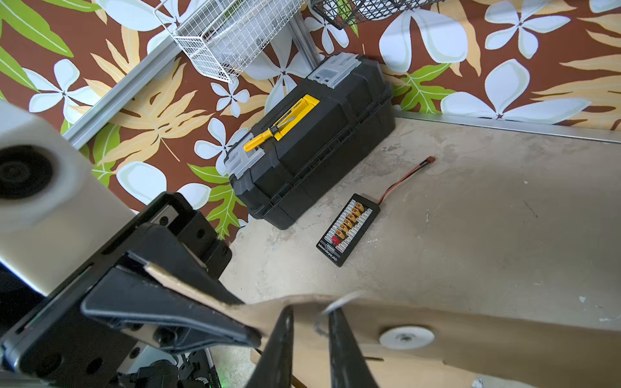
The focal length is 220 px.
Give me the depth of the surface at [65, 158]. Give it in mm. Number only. 86
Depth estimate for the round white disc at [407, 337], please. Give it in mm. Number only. 104
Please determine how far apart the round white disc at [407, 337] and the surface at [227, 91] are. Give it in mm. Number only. 616
